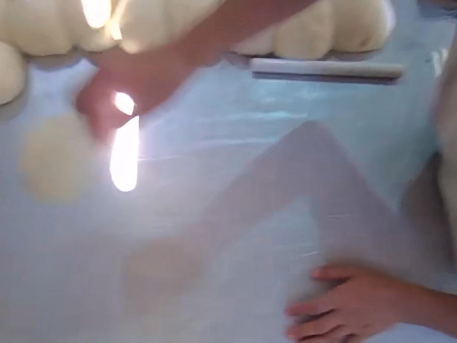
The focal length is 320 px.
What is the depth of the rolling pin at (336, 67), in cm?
55.1
